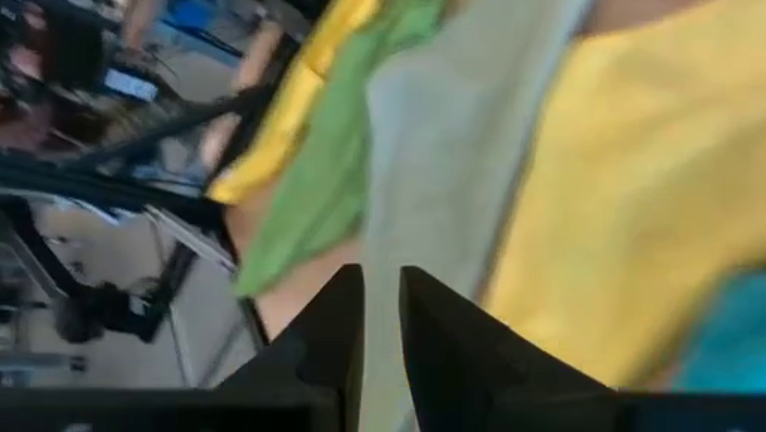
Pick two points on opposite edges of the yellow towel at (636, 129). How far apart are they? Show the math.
Real size ≈ 17.6 cm
Opposite edges: (574, 49), (743, 265)
Size in the image = sqrt((743 - 574)^2 + (265 - 49)^2) = 274 px
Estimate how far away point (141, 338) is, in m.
0.878
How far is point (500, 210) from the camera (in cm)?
36.1
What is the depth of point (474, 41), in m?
0.424
